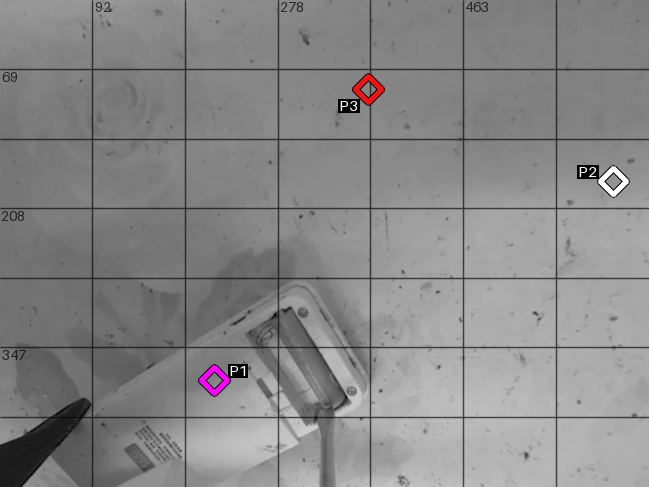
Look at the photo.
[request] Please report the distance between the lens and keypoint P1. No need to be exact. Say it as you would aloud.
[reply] Two hundred one millimetres.
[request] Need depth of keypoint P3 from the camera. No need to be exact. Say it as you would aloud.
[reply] Two hundred ten millimetres.
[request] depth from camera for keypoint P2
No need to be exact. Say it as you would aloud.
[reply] One hundred eighty-nine millimetres.
